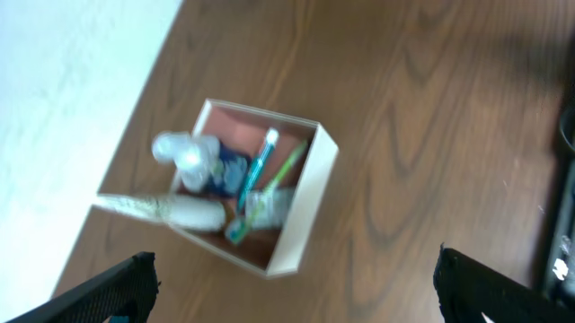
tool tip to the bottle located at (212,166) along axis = 11.1 inches
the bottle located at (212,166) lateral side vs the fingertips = Left
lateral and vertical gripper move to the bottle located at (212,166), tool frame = 4.1 inches left / 4.3 inches down
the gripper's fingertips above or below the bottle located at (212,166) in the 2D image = Below
